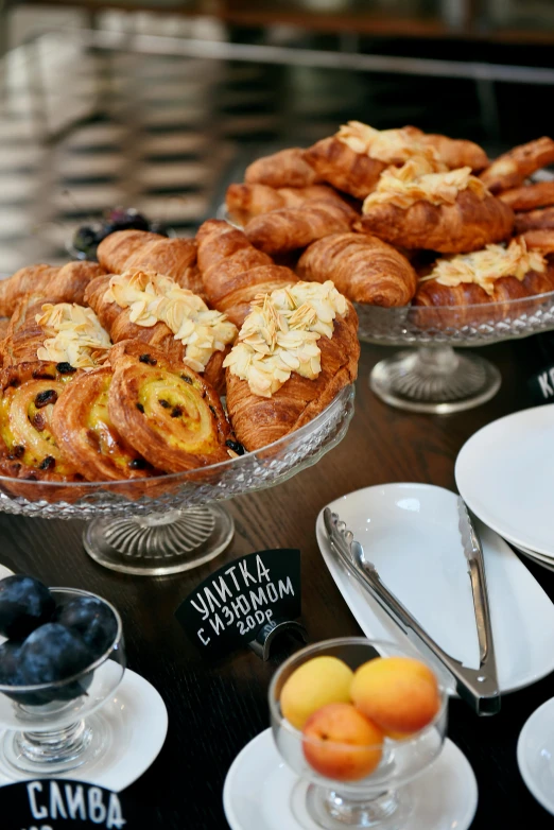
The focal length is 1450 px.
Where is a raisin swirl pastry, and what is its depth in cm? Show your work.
Position in the image: (166, 410)
Opposite edges: (111, 349), (215, 463)
Size in pixels = √((215 - 111)² + (463 - 349)²) = 154 px
Real size ≈ 10.5 cm
Depth = focal length · real size / size in pixels = 1450 · 10.5 / 154 = 98.9 cm
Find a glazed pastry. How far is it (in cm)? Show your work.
Position in the image: (289, 361)
Opposite edges: (242, 442), (333, 287)
Size in pixels = √((333 - 242)² + (442 - 287)²) = 180 px
Real size ≈ 13.0 cm
Depth = focal length · real size / size in pixels = 1450 · 13.0 / 180 = 104.7 cm
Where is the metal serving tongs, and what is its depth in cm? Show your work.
Position in the image: (370, 580)
Opposite edges: (328, 507), (498, 709)
Size in pixels = √((498 - 328)² + (709 - 507)²) = 264 px
Real size ≈ 17.3 cm
Depth = focal length · real size / size in pixels = 1450 · 17.3 / 264 = 95.0 cm
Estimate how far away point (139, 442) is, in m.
0.957
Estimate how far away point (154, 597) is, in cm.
105.3
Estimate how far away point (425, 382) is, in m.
1.309
